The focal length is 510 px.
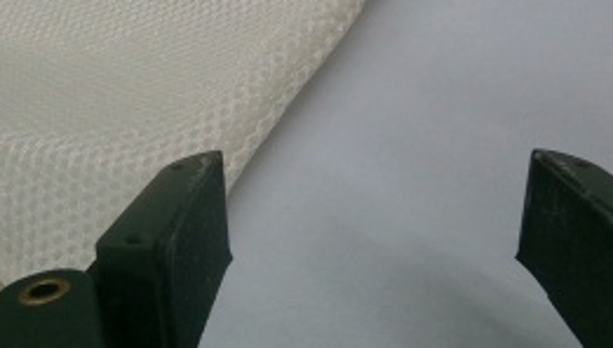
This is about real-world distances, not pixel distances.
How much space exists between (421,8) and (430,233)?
0.10m

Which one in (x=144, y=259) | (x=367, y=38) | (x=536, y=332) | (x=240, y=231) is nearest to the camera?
(x=144, y=259)

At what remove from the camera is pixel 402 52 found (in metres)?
0.18

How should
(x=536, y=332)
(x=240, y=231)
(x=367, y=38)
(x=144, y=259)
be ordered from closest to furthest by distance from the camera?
(x=144, y=259), (x=536, y=332), (x=240, y=231), (x=367, y=38)

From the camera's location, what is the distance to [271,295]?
0.14m

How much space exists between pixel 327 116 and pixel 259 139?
26 millimetres

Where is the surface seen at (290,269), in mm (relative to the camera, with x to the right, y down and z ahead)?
(-4, 26, 142)

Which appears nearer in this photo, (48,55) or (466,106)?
(466,106)

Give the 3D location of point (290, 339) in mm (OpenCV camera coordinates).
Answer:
(-4, 42, 131)

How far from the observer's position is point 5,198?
6.27 inches

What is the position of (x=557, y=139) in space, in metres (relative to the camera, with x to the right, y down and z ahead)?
(0.075, -0.010, 0.146)

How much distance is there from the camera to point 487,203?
0.457 feet

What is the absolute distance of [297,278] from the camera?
14.0 cm

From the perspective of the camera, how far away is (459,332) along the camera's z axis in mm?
122

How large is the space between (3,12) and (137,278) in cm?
21.4

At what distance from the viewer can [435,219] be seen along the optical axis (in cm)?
14.0

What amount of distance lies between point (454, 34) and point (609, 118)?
0.06 meters

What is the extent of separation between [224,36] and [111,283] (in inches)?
5.59

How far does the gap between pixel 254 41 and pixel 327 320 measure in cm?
10.4

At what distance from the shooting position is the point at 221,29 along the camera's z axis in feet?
0.65

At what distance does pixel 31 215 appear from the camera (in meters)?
0.15

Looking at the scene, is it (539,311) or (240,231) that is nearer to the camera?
(539,311)

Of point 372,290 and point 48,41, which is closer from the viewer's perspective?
point 372,290
